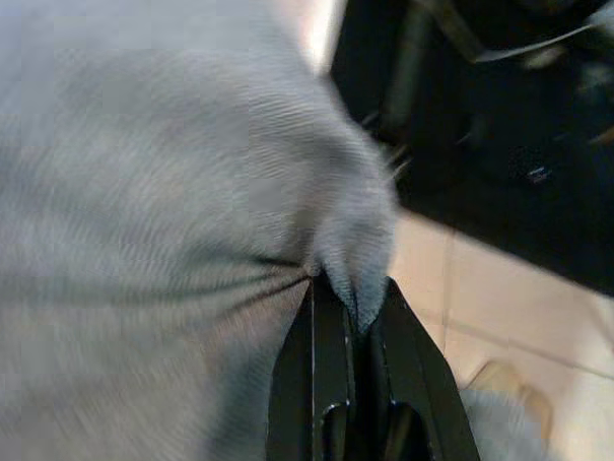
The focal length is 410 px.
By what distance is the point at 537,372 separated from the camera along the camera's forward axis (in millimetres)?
815

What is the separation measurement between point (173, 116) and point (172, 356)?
0.173 feet

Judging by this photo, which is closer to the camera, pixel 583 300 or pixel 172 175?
pixel 172 175

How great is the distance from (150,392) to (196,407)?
0.010 m

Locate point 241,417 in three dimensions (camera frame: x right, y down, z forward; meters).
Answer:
(-0.014, 0.041, 0.092)

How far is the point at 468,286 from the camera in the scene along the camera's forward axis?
2.701ft

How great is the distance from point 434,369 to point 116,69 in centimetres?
8.8

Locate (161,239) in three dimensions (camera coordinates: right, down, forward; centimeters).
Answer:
(-3.1, 0.2, 9.0)

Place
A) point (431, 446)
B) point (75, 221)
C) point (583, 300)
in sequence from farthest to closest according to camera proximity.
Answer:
point (583, 300) → point (75, 221) → point (431, 446)

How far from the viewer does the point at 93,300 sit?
3.55 inches

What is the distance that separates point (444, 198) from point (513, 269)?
22.1 centimetres

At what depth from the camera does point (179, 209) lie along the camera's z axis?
9.0 centimetres

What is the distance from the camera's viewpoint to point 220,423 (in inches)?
3.59

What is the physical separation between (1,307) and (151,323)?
0.029 meters

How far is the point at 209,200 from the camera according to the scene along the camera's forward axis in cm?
9.2

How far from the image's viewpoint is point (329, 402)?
67 millimetres

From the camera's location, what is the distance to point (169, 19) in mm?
93

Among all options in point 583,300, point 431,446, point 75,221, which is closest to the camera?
point 431,446

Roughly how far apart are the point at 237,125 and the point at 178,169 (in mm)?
16

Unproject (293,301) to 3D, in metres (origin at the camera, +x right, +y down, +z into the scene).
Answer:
(-0.003, 0.017, 0.101)

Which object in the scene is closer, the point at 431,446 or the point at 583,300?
the point at 431,446

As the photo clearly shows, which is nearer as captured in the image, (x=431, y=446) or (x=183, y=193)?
(x=431, y=446)

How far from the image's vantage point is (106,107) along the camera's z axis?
0.282ft
